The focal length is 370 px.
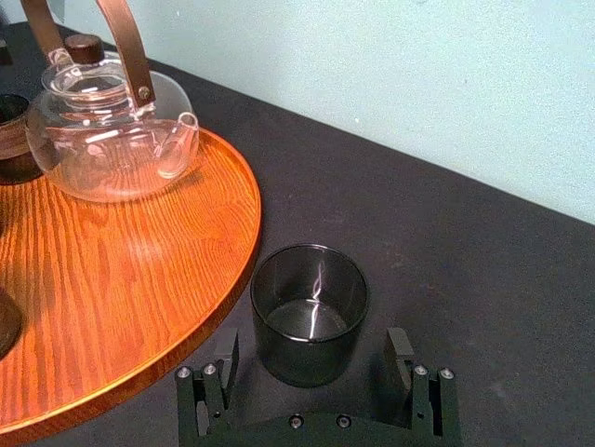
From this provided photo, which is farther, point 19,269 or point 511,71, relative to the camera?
point 511,71

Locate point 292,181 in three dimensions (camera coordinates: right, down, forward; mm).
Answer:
(-7, -47, 358)

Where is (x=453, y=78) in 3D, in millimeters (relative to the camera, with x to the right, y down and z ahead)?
(140, -138, 332)

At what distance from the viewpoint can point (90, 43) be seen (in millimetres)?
279

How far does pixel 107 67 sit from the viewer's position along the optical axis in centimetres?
29.2

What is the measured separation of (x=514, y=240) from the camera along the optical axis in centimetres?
30.5

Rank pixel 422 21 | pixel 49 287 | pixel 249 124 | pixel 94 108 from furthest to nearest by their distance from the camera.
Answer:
pixel 249 124 → pixel 422 21 → pixel 94 108 → pixel 49 287

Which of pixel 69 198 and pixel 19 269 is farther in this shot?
pixel 69 198

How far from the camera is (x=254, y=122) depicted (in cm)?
43.9

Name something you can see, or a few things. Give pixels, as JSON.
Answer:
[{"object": "glass", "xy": [310, 289]}]

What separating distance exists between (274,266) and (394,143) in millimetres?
251

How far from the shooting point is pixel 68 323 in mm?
241

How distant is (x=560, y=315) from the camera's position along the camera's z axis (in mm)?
254

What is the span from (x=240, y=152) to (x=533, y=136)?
27.9cm

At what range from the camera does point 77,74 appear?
0.954ft

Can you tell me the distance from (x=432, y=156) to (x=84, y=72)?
1.090 feet

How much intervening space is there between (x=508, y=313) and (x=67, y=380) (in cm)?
28.8

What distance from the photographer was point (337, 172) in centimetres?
36.8
